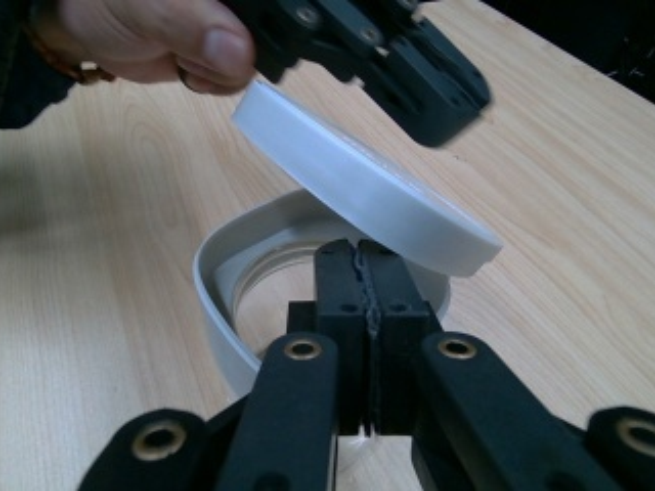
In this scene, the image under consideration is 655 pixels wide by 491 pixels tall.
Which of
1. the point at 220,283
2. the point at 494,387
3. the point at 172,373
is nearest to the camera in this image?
the point at 494,387

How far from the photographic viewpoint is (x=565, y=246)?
312mm

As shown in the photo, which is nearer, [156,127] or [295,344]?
[295,344]

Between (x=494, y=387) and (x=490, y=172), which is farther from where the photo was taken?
(x=490, y=172)

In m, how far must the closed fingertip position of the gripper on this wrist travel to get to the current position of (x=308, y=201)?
0.067

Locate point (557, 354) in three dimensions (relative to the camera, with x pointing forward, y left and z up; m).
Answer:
(0.254, -0.130, -0.062)

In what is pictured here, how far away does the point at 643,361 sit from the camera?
10.08 inches

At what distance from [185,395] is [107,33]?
165 millimetres

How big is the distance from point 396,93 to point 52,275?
226 millimetres

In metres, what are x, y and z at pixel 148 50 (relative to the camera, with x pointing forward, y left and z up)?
(0.171, 0.070, 0.076)

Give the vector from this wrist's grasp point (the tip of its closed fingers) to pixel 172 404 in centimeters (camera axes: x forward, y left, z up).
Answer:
(10.3, 8.2, -7.1)

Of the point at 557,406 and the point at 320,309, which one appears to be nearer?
the point at 320,309

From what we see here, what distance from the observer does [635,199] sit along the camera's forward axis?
35.3cm

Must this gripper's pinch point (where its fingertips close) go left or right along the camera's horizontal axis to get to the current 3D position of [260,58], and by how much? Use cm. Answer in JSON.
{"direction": "left", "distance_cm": 2.9}

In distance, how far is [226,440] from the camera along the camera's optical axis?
62 mm

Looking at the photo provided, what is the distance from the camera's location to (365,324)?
8.1 cm

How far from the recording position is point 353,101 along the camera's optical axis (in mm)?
413

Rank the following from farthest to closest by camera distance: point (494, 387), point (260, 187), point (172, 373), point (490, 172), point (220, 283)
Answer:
point (490, 172) → point (260, 187) → point (172, 373) → point (220, 283) → point (494, 387)

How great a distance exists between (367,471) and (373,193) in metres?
0.161

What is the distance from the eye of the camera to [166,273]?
0.876 ft

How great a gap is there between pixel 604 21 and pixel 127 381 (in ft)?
6.033

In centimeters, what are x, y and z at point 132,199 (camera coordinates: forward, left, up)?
(30.5, 13.6, 3.2)

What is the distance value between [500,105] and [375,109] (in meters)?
0.125

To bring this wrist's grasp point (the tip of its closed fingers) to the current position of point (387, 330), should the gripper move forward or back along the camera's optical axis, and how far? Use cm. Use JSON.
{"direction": "back", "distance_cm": 3.4}

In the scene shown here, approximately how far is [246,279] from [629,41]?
2.011m

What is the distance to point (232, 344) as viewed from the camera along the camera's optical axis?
4.16 inches

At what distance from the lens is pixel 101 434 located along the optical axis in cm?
20.3
